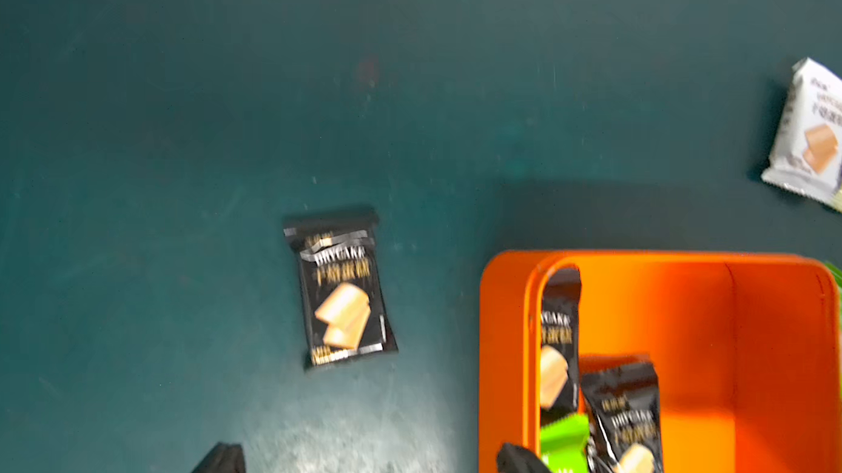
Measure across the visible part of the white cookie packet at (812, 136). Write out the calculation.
Real size ≈ 8.1 cm
Opposite edges: (796, 193), (831, 72)
Size in pixels = √((831 - 796)² + (193 - 72)²) = 126 px
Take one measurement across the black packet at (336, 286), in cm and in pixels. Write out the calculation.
Real size ≈ 4.2 cm
Opposite edges: (301, 293), (379, 278)
Size in pixels = √((379 - 301)² + (293 - 278)²) = 79 px
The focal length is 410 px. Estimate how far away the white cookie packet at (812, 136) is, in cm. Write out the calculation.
Depth = focal length · real size / size in pixels = 410 · 8.1 / 126 = 26.4 cm
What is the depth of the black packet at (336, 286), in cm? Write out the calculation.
Depth = focal length · real size / size in pixels = 410 · 4.2 / 79 = 21.8 cm
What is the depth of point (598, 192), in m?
0.259
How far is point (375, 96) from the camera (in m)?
0.238
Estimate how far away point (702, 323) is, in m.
0.267
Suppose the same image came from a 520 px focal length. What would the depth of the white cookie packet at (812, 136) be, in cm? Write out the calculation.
Depth = focal length · real size / size in pixels = 520 · 8.1 / 126 = 33.4 cm
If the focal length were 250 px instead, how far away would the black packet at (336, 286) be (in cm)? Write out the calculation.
Depth = focal length · real size / size in pixels = 250 · 4.2 / 79 = 13.3 cm
